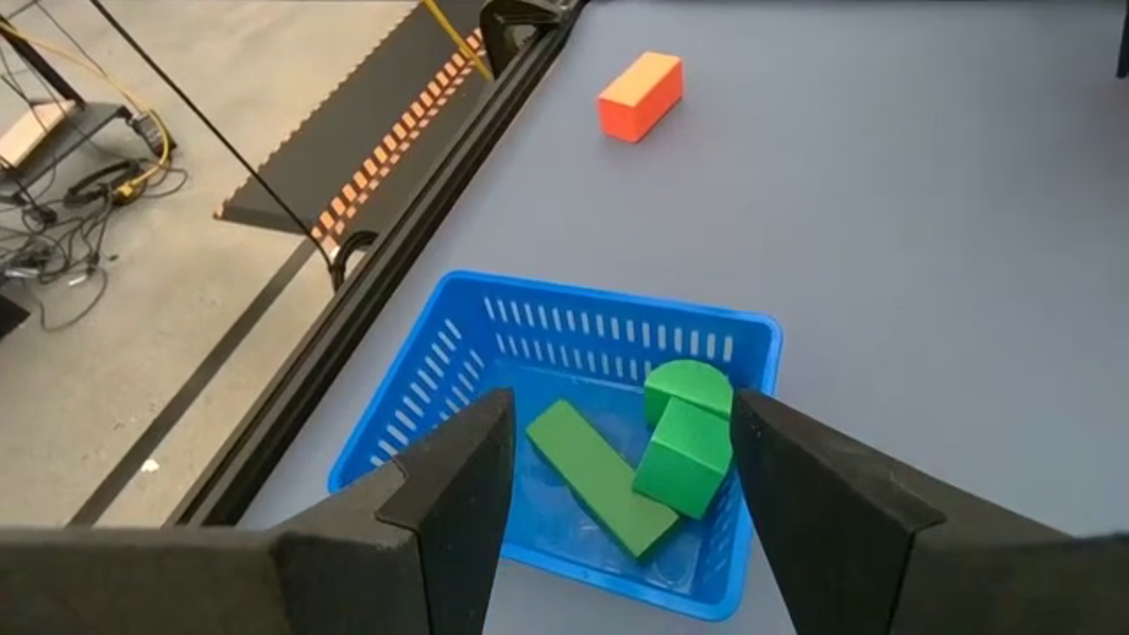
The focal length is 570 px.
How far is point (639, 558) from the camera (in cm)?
22.4
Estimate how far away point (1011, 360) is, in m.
0.253
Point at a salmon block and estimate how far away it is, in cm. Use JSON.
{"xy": [641, 96], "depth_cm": 37.4}
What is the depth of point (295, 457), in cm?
29.5
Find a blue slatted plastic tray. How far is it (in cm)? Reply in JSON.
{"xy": [561, 343], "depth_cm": 27.6}
